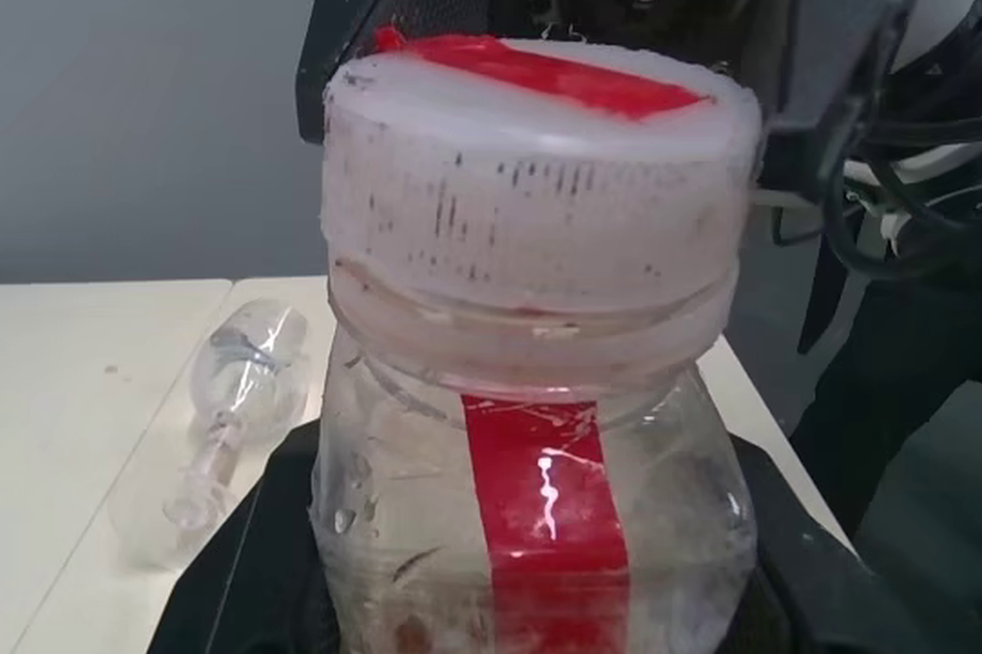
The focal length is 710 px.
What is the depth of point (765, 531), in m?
0.066
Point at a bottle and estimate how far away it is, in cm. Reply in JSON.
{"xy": [535, 526], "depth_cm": 5.8}
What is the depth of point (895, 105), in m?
0.231
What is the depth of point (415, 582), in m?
0.060
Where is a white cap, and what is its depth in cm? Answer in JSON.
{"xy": [528, 205], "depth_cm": 5.4}
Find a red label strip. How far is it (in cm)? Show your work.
Location: (558, 562)
Edge pixels: (495, 600), (628, 587)
Apparent span = √((628 − 495)² + (600 − 587)²) = 134 px
Real span ≈ 1.1 cm
Distance from the camera = focal length × real span / apparent span = 710 × 1.1 / 134 = 5.8 cm
